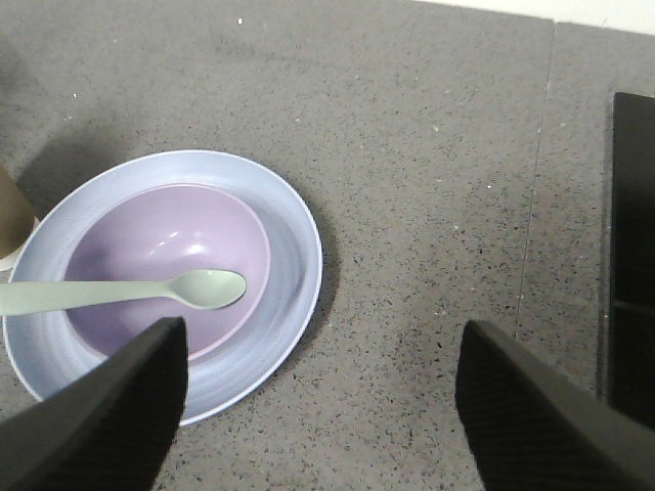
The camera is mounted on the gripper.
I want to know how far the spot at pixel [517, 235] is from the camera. 39.3 cm
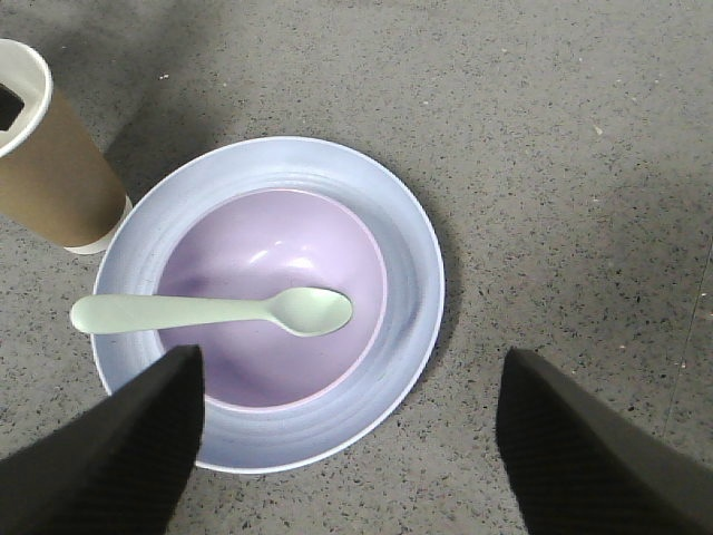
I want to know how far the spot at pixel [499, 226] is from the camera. 37.8 cm
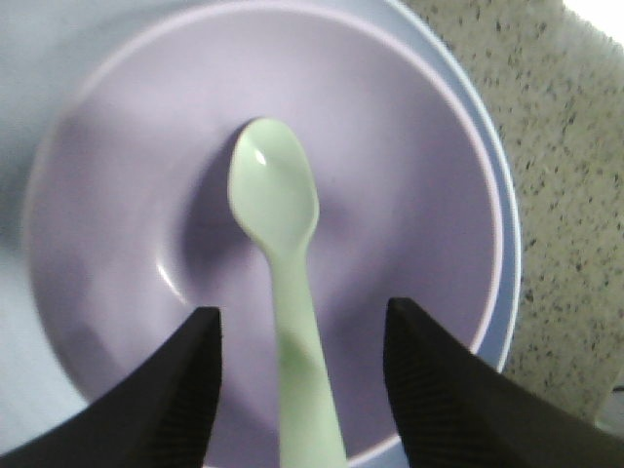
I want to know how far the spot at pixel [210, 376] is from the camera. 10.6 cm
